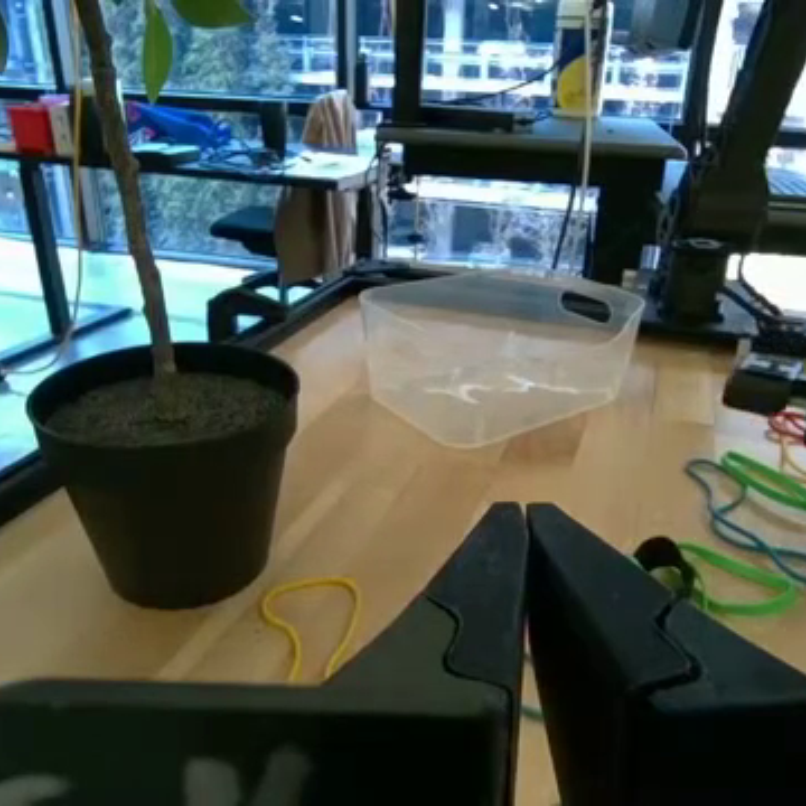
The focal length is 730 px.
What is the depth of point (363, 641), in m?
0.331
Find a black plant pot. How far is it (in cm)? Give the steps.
Location: (175, 502)
Opposite edges: (64, 485), (281, 469)
Size in the image = sqrt((281 - 64)**2 + (485 - 469)**2) = 218 px
Real size ~ 9.2 cm
Distance from the camera = focal length * real size / size in the image = 730 * 9.2 / 218 = 30.8 cm
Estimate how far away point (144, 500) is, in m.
0.301
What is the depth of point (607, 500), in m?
0.448
